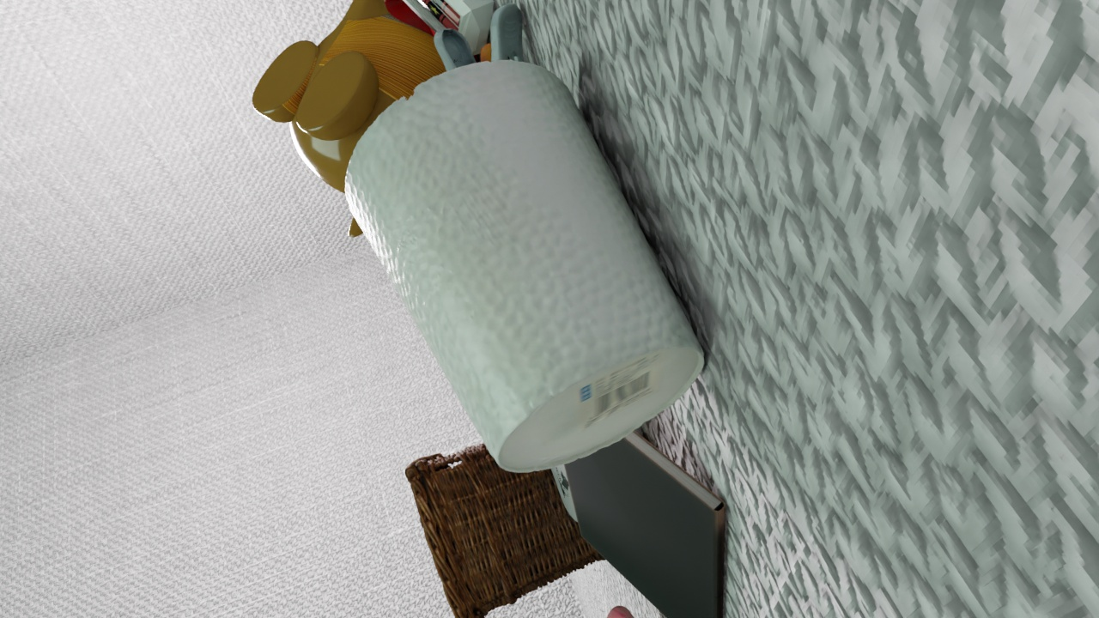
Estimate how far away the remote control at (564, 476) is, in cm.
61.5
